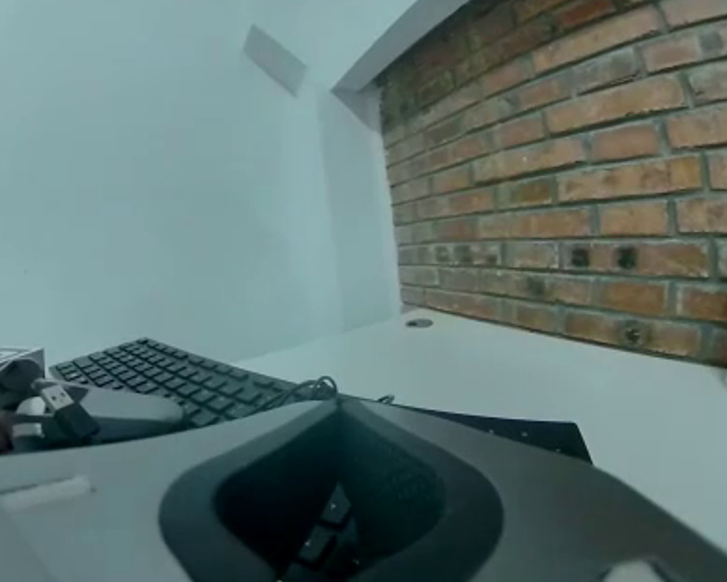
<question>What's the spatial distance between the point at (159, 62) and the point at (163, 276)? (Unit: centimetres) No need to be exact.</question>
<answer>48 centimetres</answer>
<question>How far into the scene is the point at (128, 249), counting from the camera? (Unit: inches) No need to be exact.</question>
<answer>19 inches</answer>
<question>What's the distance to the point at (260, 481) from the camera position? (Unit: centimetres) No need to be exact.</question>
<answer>7 centimetres</answer>
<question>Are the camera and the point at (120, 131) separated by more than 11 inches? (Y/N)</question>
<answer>Y</answer>
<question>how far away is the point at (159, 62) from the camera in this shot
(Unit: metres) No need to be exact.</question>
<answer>0.41 metres</answer>
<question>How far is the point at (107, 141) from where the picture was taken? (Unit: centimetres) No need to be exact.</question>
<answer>39 centimetres</answer>
